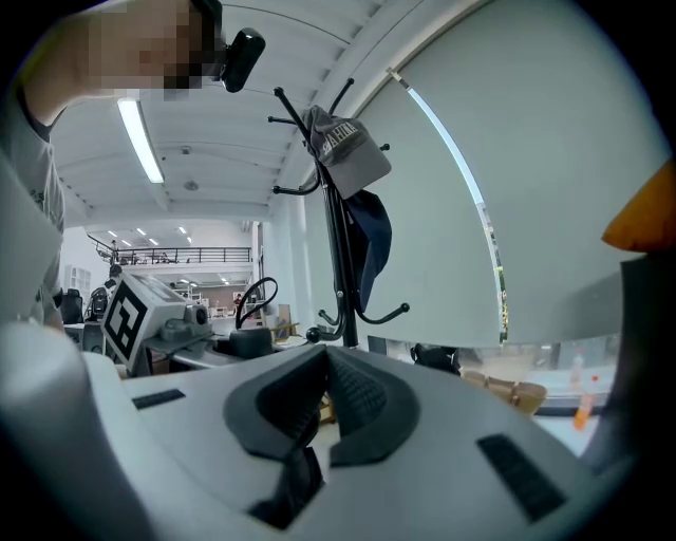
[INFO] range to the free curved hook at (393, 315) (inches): 12.8
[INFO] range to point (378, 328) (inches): 40.9
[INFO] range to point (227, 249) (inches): 125.4
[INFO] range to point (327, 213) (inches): 13.5
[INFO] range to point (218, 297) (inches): 128.5
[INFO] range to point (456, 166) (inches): 21.9
